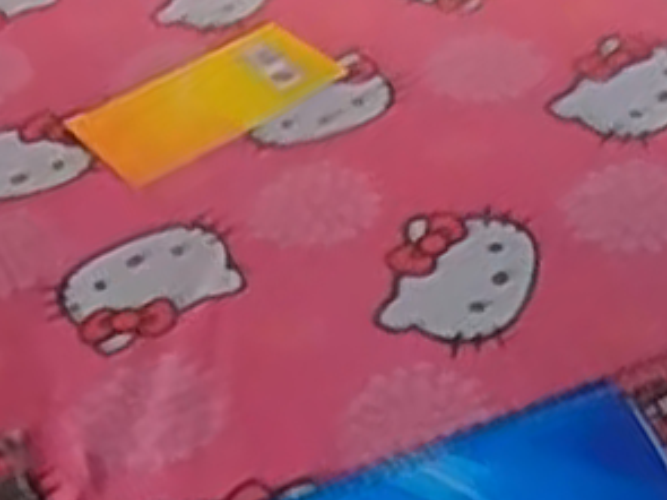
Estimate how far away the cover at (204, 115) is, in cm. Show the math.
Edges: (94, 158), (319, 49)
Physical size ≈ 13.4 cm
Size in pixels = √((319 − 94)² + (158 − 49)²) = 250 px
Focal length ≈ 1590 px
Depth = focal length × physical size / size in pixels = 1590 × 13.4 / 250 = 85.2 cm
